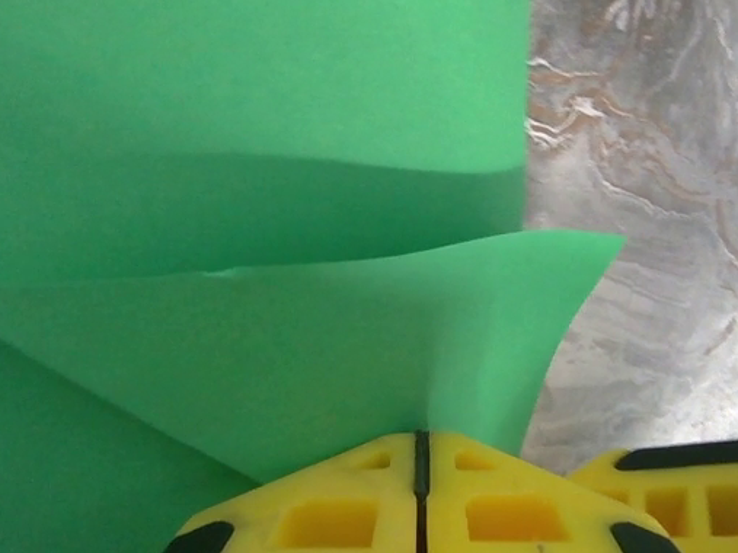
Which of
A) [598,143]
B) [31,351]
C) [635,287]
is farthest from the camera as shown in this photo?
[635,287]

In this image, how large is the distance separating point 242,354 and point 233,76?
0.036 meters

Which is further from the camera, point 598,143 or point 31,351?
point 598,143

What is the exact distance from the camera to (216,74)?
0.069 metres

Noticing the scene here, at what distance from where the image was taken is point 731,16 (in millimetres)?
147

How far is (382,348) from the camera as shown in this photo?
9.0 centimetres

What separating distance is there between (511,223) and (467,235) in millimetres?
12

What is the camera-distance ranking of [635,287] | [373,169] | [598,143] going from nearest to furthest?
[373,169] < [598,143] < [635,287]

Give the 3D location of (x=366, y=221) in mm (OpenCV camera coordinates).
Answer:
(0, -8, 88)

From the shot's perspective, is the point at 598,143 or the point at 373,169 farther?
the point at 598,143

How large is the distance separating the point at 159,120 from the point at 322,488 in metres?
0.049

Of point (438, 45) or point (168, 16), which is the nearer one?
point (168, 16)

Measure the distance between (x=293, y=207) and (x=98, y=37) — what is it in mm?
30

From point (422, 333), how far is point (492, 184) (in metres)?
0.030

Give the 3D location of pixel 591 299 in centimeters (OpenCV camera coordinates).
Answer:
(5.2, 0.5, 13.0)

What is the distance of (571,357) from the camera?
130 mm

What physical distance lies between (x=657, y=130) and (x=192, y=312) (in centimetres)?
11.8

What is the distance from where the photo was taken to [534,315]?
114 millimetres

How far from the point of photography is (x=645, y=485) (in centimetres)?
11.0

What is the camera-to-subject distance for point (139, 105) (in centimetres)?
6.5

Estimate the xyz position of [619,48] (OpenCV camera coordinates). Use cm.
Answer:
(5.5, -5.0, 11.8)

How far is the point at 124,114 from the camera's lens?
65mm

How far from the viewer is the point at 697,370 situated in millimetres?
177
